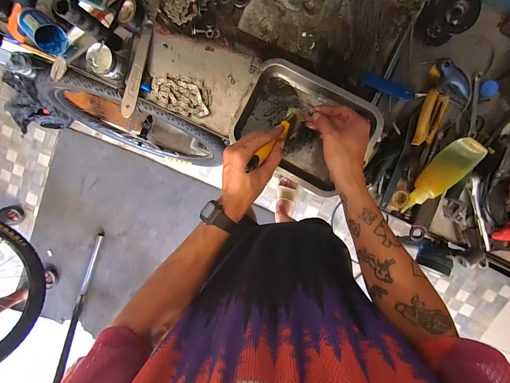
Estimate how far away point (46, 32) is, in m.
0.448
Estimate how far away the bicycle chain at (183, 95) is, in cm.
50.6
